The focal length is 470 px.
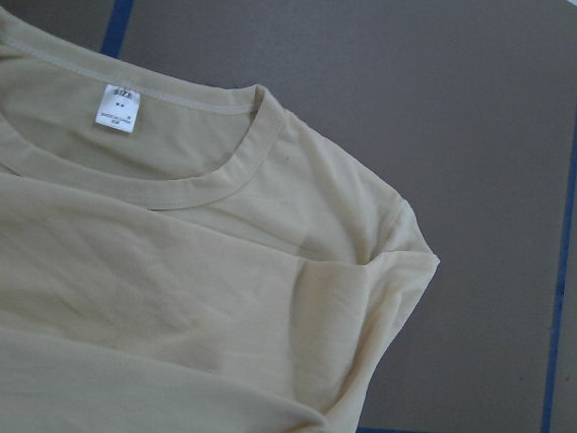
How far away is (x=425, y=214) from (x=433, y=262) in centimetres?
3.8

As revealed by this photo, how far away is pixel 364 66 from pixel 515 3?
181mm

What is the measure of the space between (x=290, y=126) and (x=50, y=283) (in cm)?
17.4

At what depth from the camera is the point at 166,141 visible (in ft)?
0.950

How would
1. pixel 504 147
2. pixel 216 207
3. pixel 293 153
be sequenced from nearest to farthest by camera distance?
pixel 216 207
pixel 293 153
pixel 504 147

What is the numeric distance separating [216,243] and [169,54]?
0.397 ft

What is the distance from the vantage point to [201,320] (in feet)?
0.943

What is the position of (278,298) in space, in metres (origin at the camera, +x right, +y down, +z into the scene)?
(-0.006, 0.053, 0.308)

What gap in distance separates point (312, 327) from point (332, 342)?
0.64 inches

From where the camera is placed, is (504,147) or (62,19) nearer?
(62,19)

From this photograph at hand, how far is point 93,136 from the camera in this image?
0.273 metres

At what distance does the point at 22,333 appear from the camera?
22.6cm

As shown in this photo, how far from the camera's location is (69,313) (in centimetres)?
25.9

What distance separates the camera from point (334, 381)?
283 mm

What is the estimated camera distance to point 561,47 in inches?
17.26

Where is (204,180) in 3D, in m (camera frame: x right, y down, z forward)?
(-0.052, -0.022, 0.296)

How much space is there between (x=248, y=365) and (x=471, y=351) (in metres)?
0.185

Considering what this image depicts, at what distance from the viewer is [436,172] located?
0.370m

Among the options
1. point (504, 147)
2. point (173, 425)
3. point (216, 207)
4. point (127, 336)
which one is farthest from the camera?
point (504, 147)

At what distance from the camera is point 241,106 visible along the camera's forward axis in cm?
31.0

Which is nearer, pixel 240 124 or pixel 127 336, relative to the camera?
pixel 127 336

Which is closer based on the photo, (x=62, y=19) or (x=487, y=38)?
(x=62, y=19)

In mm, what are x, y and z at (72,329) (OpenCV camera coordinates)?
(-117, 62, 259)
